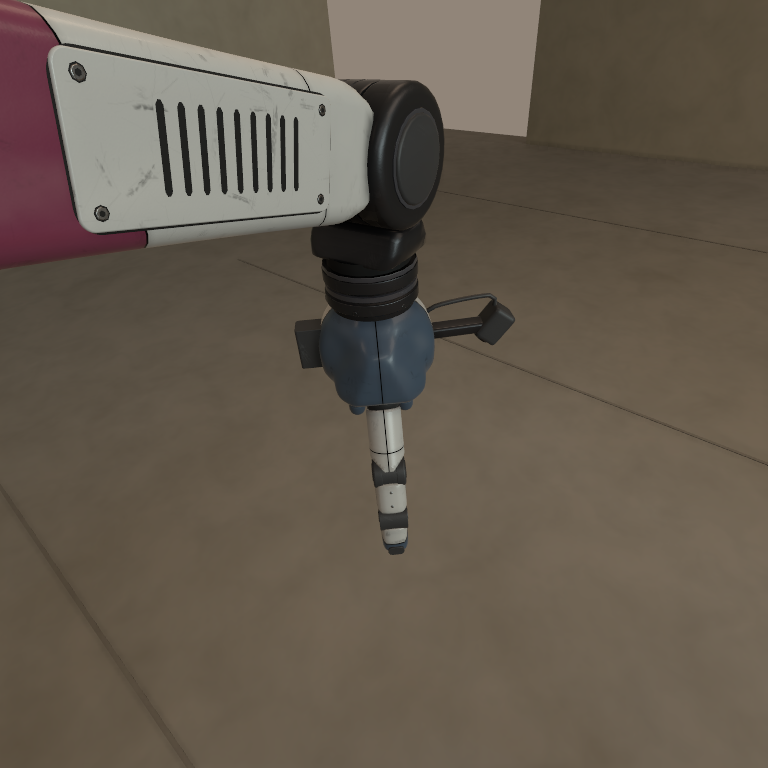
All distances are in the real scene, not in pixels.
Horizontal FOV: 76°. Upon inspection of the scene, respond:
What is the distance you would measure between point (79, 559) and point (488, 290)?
7.142 ft

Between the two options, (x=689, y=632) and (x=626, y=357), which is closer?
(x=689, y=632)

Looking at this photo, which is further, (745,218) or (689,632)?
(745,218)

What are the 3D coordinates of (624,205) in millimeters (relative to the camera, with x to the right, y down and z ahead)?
(1744, -1294, 3536)

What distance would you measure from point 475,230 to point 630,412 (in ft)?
6.301

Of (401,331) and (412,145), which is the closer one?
(412,145)

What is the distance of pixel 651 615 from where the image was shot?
4.119ft

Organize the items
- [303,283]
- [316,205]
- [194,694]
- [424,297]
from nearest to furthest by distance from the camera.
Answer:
[316,205] → [194,694] → [424,297] → [303,283]

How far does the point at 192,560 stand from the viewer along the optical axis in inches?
57.77

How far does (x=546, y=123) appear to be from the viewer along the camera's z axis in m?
4.861

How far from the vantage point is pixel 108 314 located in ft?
8.955

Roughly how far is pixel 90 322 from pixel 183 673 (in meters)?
2.111

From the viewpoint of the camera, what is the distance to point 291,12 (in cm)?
560.2

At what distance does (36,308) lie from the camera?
2844 millimetres

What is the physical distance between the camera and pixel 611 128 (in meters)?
4.510

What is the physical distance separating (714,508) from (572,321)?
1116mm

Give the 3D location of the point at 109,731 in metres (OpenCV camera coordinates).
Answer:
(-0.635, 0.804, 1.128)

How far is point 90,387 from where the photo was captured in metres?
2.195

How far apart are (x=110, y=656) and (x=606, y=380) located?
1.923 m

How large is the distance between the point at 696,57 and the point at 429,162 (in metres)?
5.030

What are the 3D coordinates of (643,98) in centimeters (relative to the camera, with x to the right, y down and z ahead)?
(225.3, -247.9, 423.5)

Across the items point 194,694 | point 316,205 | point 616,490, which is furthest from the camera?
point 616,490

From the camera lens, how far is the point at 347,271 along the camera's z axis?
0.281m
